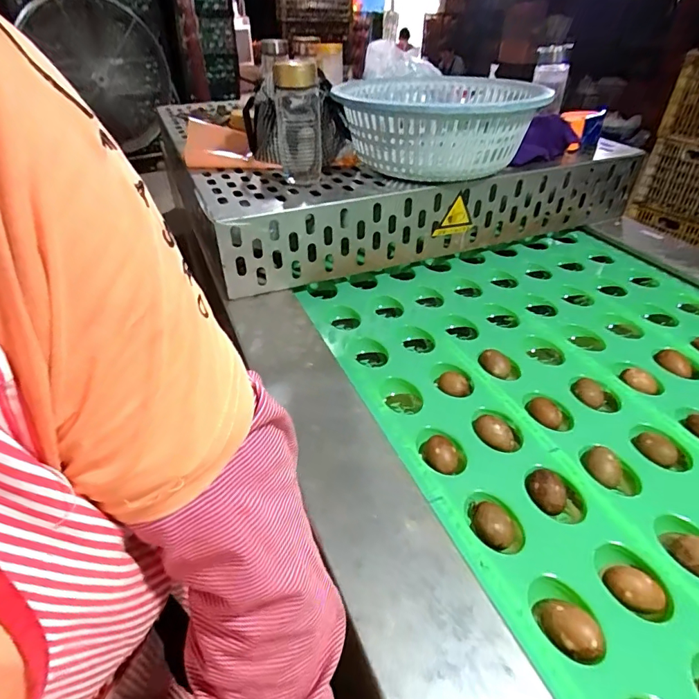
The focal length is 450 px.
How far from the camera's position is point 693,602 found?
402 mm

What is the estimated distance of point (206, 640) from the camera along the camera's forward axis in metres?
0.26

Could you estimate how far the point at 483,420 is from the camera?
559 mm

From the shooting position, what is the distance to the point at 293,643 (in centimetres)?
24.8

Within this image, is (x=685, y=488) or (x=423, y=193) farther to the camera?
(x=423, y=193)

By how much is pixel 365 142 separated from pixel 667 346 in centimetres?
58.4

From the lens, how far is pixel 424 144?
2.437 ft

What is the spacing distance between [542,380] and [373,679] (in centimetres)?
43.7

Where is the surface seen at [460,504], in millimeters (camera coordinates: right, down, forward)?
(119, 166, 483)

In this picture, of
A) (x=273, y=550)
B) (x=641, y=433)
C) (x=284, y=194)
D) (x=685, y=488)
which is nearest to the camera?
(x=273, y=550)

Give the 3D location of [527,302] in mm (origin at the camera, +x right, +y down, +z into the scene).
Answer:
(309, -81, 788)

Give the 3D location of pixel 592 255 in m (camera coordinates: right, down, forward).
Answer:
(0.488, -0.189, 0.912)

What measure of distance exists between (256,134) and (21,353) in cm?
83.5

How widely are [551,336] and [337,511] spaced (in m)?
0.46

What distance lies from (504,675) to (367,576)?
0.12 meters

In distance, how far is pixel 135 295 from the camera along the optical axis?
160 millimetres

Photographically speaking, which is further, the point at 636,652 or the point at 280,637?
the point at 636,652

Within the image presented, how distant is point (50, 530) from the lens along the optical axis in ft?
0.56

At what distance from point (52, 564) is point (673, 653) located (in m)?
0.46

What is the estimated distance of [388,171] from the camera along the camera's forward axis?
30.66 inches

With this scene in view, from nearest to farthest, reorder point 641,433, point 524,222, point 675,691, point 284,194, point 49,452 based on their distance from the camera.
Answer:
1. point 49,452
2. point 675,691
3. point 641,433
4. point 284,194
5. point 524,222

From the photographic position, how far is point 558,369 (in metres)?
0.65

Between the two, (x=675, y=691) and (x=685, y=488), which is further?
(x=685, y=488)
